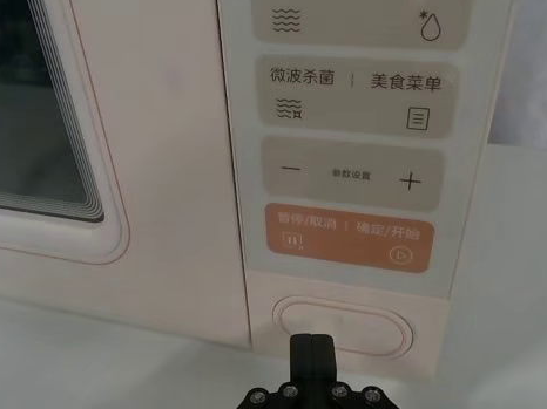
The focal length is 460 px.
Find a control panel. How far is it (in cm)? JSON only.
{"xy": [352, 114], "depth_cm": 14.0}
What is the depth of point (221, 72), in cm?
14.4
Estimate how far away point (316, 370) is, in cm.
14.8
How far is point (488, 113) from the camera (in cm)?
13.1
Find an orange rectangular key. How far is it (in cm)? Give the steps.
Pixel: (350, 239)
Endpoints: (266, 228), (431, 248)
Size in pixels = sqrt((431 - 266)**2 + (248 - 228)**2) = 166 px
Real size ~ 5.9 cm
Depth = focal length * real size / size in pixels = 460 * 5.9 / 166 = 16.3 cm
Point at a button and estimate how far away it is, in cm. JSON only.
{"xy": [343, 327], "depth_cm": 19.1}
